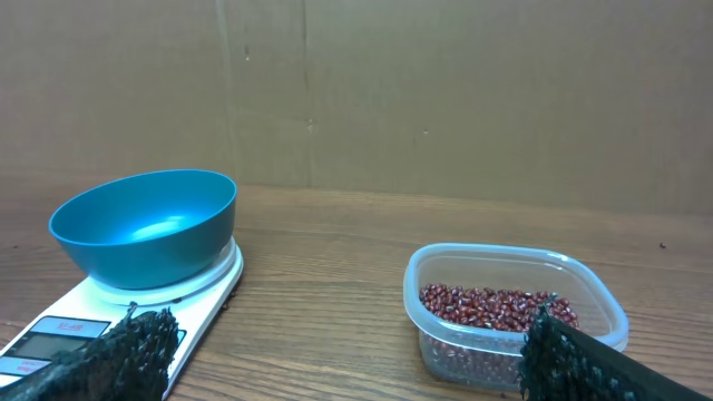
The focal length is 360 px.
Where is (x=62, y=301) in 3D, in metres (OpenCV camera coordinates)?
(-0.280, 0.099, 0.345)

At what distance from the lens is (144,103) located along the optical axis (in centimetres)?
64.0

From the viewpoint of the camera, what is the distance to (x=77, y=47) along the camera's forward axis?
618 mm

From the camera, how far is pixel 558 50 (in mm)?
502

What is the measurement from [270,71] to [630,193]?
1.973 ft

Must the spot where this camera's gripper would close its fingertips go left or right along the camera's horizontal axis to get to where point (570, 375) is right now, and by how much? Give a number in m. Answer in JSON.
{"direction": "right", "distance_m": 0.048}

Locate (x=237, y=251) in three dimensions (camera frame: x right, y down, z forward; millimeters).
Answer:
(-134, 60, 419)

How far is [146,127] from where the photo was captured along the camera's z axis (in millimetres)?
659

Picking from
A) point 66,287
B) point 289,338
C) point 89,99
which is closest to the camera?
point 289,338

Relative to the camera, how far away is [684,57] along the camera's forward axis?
1.574 ft

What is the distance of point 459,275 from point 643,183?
0.415m

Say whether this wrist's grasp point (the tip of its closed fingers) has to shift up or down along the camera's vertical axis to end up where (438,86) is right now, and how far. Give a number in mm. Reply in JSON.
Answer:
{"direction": "up", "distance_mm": 206}

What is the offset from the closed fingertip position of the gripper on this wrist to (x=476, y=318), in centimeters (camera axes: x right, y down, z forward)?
(10.2, 6.4, 20.5)

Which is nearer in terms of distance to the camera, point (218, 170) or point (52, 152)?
point (218, 170)

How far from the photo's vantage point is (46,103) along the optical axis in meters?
0.674

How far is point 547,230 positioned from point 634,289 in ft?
0.442

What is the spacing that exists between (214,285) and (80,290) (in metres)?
0.131

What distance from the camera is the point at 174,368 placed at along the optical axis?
11.22 inches

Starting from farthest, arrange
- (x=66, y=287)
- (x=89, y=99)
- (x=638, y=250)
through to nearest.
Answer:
(x=89, y=99), (x=638, y=250), (x=66, y=287)

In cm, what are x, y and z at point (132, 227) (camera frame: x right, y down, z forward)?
(-25.5, 3.3, 41.4)

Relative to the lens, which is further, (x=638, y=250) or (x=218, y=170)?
(x=218, y=170)

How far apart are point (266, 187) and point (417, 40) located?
350 millimetres

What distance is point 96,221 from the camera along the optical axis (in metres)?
0.383

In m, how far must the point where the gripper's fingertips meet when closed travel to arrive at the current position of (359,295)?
0.303

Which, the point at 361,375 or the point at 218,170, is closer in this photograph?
the point at 361,375

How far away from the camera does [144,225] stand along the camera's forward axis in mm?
423

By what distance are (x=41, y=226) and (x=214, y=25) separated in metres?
0.395
